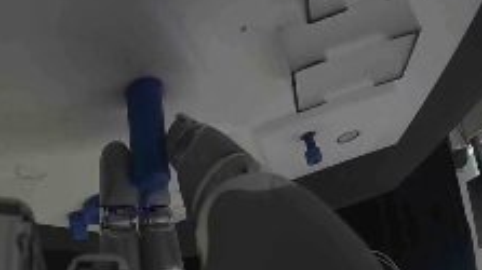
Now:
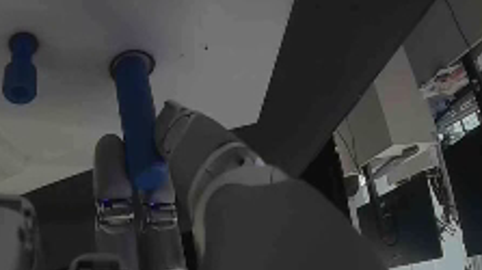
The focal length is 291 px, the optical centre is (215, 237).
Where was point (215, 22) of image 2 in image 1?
[388, 110]
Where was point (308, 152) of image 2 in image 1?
[426, 151]
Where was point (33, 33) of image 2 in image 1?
[313, 128]
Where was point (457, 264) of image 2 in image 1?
out of view
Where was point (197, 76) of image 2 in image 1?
[373, 130]
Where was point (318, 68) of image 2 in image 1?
[437, 111]
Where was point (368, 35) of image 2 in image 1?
[467, 92]
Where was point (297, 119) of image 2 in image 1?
[421, 136]
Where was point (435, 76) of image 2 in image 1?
out of view
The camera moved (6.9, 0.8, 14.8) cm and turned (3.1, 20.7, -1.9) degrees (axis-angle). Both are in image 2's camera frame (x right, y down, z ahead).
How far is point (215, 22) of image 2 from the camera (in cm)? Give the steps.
Match in image 1: (388, 110)
Lens distortion: too large to triangulate
Depth by eye ≈ 12.6 cm
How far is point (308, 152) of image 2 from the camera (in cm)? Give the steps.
Match in image 1: (426, 151)
Lens distortion: too large to triangulate
Depth by eye ≈ 36.1 cm
